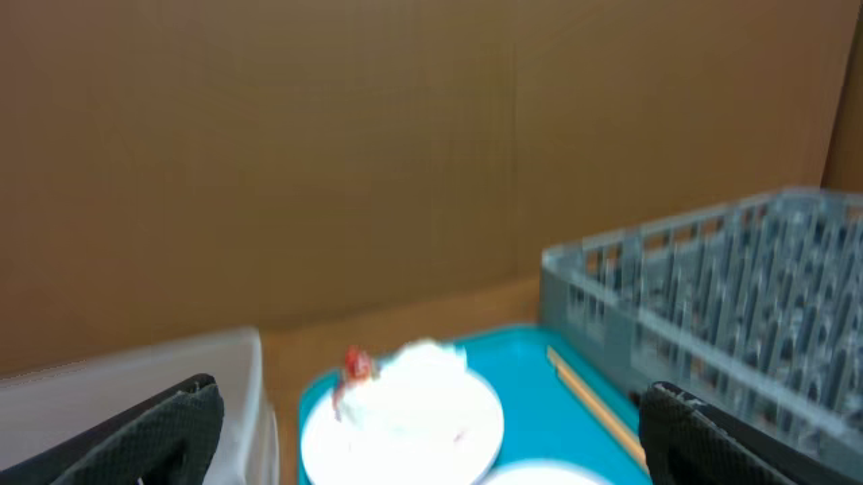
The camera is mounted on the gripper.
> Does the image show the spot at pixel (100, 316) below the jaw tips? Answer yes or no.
No
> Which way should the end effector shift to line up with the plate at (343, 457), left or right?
Left
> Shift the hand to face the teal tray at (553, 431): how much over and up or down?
Right: 4 inches; down: 10 inches
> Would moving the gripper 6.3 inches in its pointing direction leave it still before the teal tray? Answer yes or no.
Yes
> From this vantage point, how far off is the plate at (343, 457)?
16 inches
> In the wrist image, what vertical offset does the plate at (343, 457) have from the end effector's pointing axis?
Down: 11 inches
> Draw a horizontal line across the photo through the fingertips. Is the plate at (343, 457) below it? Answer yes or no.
Yes
